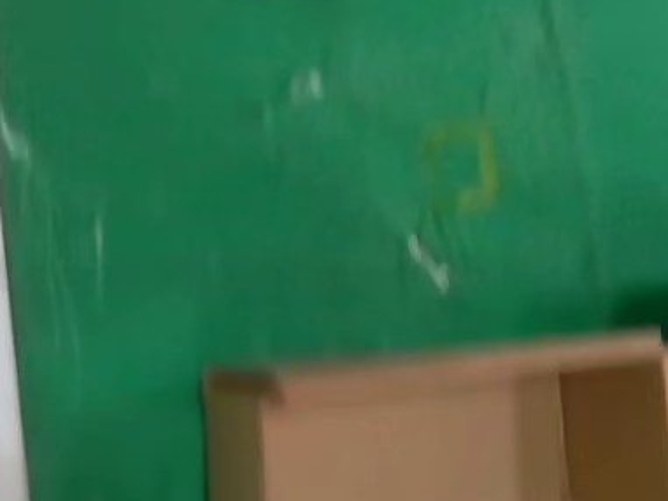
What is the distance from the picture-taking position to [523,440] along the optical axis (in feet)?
1.025

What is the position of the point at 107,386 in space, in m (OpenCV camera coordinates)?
(-0.076, 0.046, 0.225)

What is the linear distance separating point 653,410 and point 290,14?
21.9 cm

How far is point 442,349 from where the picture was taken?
0.296 meters

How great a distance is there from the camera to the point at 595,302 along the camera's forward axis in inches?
13.50

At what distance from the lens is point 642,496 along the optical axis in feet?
0.977

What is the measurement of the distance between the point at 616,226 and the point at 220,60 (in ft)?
0.702

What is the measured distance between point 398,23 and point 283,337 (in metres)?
0.145

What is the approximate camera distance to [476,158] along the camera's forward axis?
0.315m

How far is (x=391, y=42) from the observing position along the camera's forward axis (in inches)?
11.77

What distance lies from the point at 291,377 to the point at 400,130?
0.138m

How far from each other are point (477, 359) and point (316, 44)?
5.47 inches

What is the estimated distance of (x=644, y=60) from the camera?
1.241 feet

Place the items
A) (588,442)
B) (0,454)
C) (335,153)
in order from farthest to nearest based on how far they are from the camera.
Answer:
1. (588,442)
2. (335,153)
3. (0,454)

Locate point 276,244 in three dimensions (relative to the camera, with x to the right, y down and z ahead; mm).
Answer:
(-22, -2, 262)

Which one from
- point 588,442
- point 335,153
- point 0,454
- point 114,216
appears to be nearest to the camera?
point 0,454

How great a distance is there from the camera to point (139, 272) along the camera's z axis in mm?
234

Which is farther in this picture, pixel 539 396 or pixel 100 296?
pixel 539 396

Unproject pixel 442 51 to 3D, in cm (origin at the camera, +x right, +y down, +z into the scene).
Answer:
(4.7, -8.8, 31.2)

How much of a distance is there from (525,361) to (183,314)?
0.122 m

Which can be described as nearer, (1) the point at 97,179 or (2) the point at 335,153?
(1) the point at 97,179

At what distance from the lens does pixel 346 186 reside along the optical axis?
0.280m

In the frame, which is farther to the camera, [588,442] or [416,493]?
[588,442]
